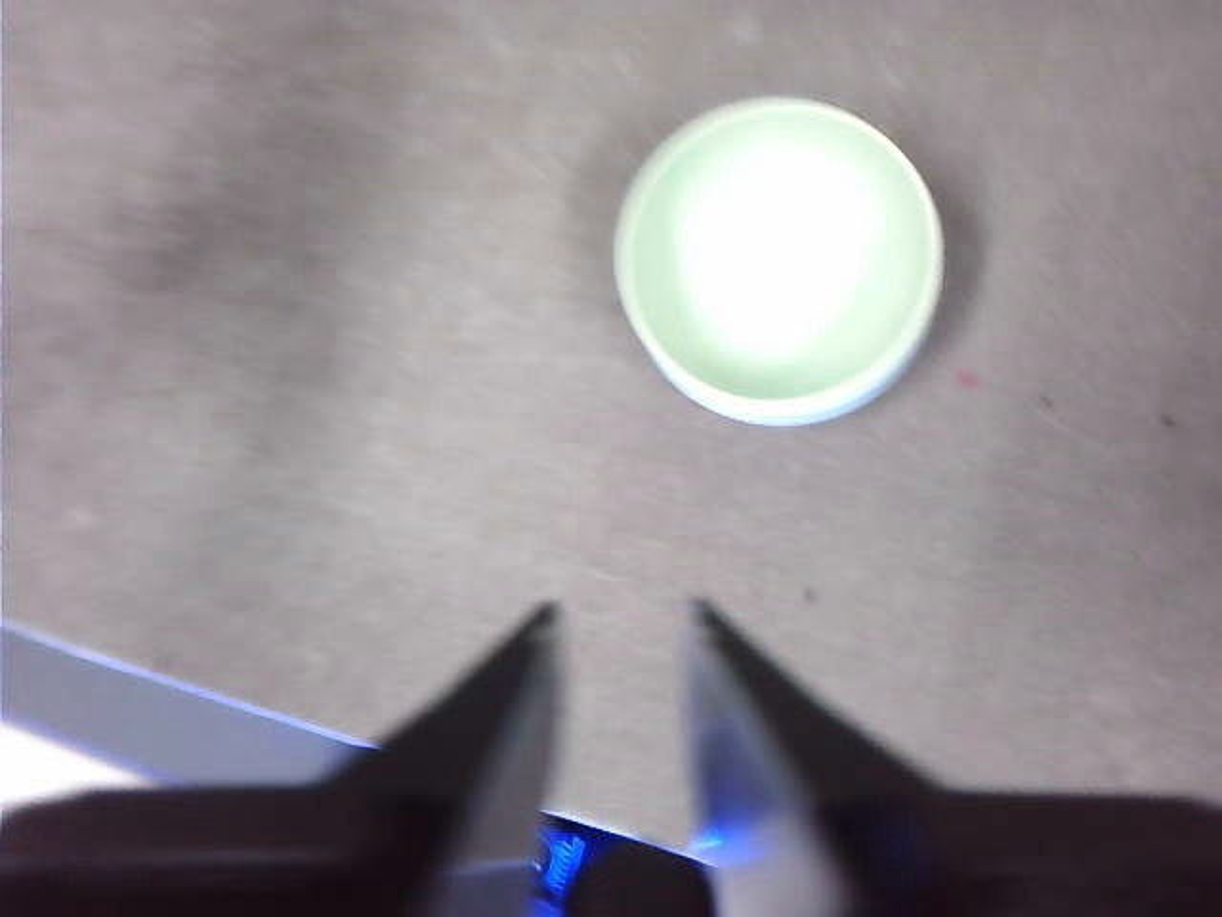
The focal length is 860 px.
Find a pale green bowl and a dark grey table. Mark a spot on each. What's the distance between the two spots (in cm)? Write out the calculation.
Pale green bowl: at (778, 251), depth ≈ 45.4 cm
Dark grey table: at (289, 344), depth ≈ 50.4 cm
Gap in the image plane ≈ 28.0 cm
Depth gap = 50.4 − 45.4 = 5.0 cm
Distance = √(gap in the image plane² + depth gap²) = √(28.0² + 5.0²) = 28.4 cm
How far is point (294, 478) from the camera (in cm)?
48.2
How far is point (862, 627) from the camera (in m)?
0.407
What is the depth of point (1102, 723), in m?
0.378
